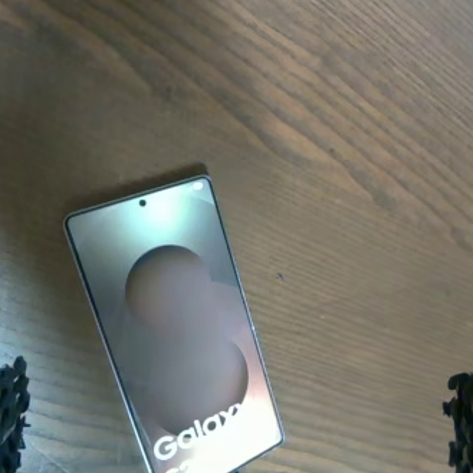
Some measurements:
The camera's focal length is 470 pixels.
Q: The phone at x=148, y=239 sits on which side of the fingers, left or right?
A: left
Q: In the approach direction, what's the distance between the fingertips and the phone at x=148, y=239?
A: about 13.8 cm
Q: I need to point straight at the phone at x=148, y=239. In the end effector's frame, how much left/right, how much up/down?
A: left 5.0 cm and down 3.3 cm
